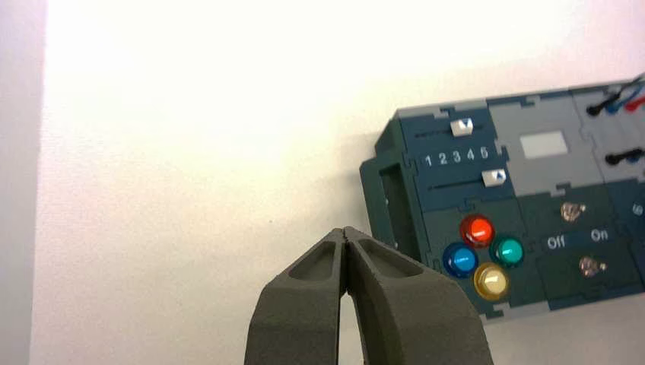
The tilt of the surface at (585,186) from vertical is 90 degrees.
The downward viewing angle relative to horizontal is 75 degrees.
